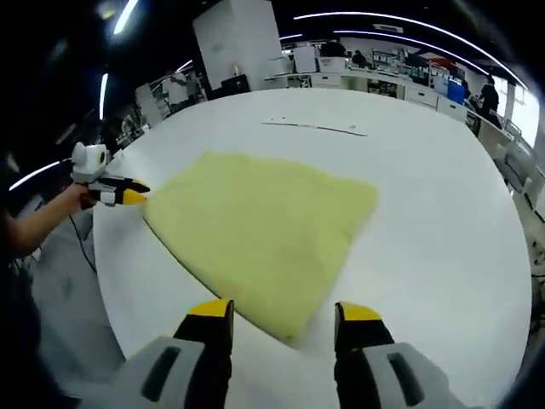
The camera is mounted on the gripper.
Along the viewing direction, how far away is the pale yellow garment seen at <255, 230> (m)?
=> 0.208 meters
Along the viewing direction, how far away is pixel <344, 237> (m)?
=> 0.181 meters
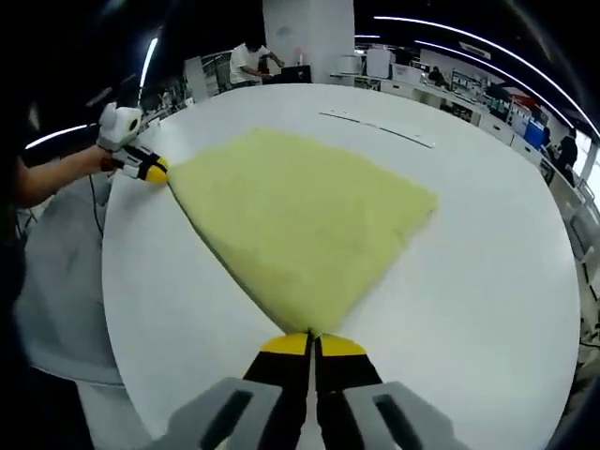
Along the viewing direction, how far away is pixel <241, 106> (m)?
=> 0.611 meters
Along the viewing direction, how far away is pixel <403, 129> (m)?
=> 0.353 meters
